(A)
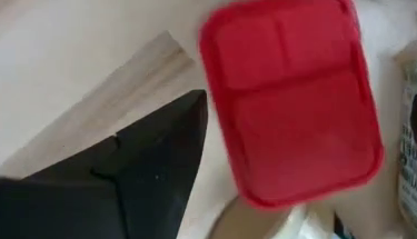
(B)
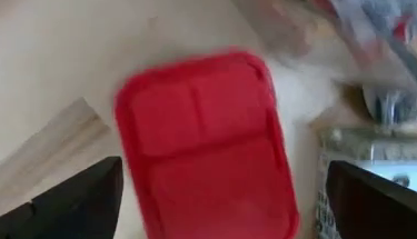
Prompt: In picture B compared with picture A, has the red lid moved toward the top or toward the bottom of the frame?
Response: toward the bottom

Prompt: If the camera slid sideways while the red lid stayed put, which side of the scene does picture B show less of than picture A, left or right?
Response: left

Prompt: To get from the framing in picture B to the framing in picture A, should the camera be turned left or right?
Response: left

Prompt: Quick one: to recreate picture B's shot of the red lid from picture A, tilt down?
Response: no

